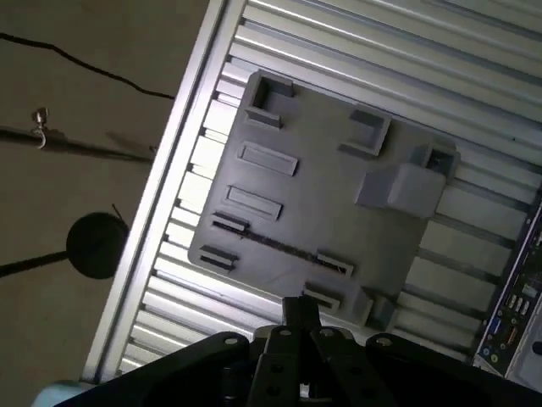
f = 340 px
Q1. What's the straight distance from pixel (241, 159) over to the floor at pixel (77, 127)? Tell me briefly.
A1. roughly 1.095 m

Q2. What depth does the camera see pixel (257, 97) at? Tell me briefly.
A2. Around 0.310 m.

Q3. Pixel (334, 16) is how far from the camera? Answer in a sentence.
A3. I'd estimate 0.333 m.

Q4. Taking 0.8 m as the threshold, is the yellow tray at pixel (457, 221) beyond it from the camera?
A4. I can't answer that: there isn't a yellow tray in the photo.

